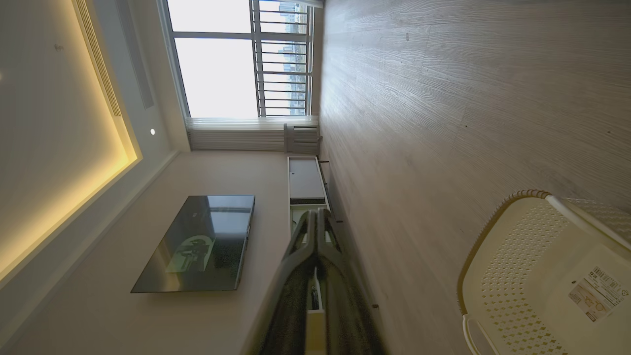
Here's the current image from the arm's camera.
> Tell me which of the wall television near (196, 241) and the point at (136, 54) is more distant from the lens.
My answer is the point at (136, 54).
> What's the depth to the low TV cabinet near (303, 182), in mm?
The depth is 2315 millimeters.
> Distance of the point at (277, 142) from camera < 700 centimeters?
Yes.
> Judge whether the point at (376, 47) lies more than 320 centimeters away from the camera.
No.
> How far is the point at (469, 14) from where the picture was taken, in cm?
Close to 62.0 centimeters.
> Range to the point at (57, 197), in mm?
Around 1974 millimeters.
